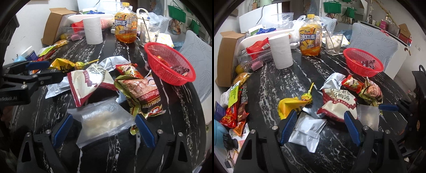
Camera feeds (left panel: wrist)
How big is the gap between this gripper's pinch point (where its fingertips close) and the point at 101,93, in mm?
53

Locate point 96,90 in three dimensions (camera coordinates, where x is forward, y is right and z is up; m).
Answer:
(0.177, -0.017, 0.001)

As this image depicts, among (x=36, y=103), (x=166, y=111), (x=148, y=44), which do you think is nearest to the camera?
(x=166, y=111)

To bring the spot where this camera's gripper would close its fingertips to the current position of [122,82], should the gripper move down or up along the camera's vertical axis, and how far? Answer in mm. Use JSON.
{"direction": "up", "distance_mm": 49}

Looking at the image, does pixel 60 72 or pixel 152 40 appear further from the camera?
pixel 152 40

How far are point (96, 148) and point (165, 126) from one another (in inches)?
5.33

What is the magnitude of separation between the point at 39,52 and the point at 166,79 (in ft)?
1.867

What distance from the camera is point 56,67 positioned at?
7.00 inches

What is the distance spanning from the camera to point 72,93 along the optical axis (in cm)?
13.7

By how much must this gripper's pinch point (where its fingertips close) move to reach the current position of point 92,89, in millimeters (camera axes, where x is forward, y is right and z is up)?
(2, -21, 38)

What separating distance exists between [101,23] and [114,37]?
0.617ft

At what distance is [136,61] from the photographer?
228 mm

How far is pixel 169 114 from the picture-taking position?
0.127 m

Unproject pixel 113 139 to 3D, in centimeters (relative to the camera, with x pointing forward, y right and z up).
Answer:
(11.8, 1.4, -8.0)

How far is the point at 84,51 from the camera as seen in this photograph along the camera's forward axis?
0.941 ft

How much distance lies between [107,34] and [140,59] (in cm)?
30.0

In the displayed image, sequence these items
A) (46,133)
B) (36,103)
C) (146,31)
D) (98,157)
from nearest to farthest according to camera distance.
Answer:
1. (46,133)
2. (98,157)
3. (36,103)
4. (146,31)

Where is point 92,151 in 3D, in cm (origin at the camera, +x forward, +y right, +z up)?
(10.8, -2.1, -9.9)

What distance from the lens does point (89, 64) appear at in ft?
0.763

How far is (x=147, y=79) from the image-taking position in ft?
0.376

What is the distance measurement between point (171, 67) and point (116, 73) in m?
0.167

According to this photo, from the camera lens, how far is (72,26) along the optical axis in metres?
0.356

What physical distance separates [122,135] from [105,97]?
0.081m

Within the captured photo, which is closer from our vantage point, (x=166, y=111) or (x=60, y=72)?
(x=60, y=72)

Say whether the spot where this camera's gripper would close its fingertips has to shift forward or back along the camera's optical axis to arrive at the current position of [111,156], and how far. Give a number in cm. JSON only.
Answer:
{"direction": "back", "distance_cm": 2.8}

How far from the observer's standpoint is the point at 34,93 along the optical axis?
0.190 m
